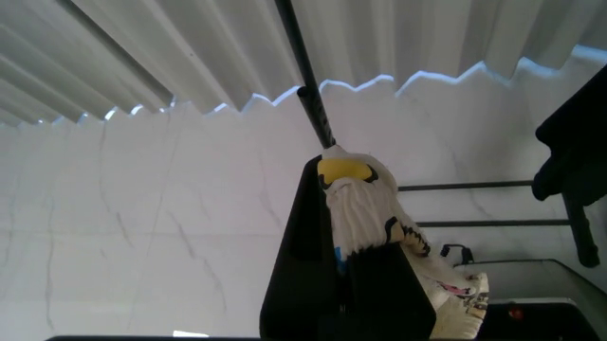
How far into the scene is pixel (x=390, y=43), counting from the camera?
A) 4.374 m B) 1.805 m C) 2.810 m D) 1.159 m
D
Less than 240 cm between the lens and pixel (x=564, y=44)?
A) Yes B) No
A
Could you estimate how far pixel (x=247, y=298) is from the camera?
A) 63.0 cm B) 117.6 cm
B
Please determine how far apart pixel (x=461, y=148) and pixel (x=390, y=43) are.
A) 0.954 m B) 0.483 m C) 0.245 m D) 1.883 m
B
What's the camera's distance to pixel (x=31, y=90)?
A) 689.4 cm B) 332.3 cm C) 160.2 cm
C
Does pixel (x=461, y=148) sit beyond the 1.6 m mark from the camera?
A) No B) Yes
A
